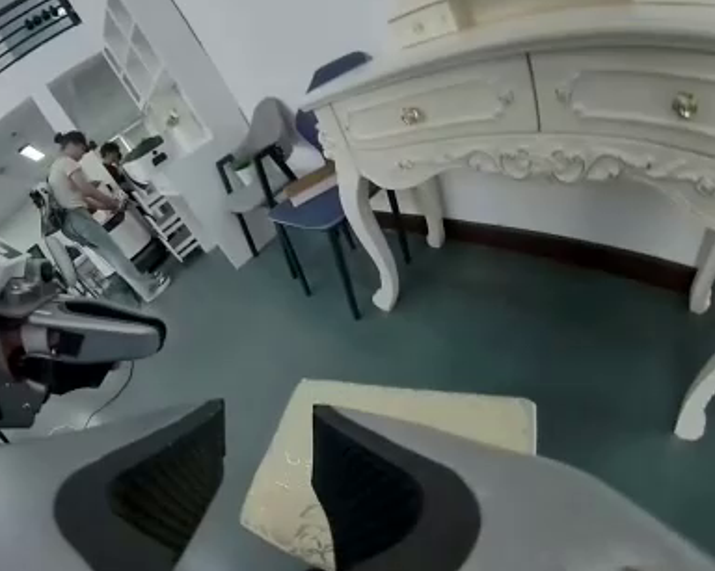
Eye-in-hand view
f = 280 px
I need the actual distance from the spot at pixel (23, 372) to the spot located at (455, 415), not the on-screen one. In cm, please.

about 44.8 cm

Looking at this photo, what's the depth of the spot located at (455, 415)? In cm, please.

about 34.7 cm

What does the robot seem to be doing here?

Possibly reaching for the cream-coloured item

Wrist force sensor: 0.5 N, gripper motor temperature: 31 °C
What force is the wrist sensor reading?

The wrist force sensor reads 0.5 N.

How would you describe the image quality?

Slightly blurry, with muted colours

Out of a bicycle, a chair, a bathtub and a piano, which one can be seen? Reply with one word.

Chair

